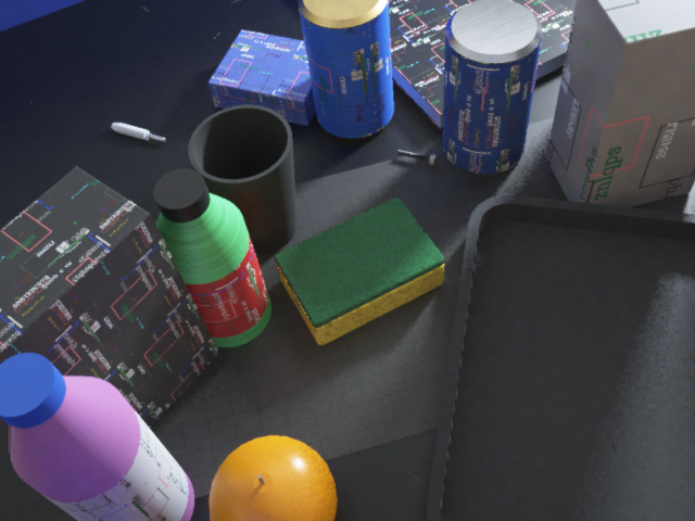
What's the depth to the plug seen at (135,131) (inches)? -> 25.7
So how far away from us is the surface at (71,404) in this picture (inches)? -> 13.6
Can you tell how far the box seen at (86,295) is from the camera (inches)? -> 15.4
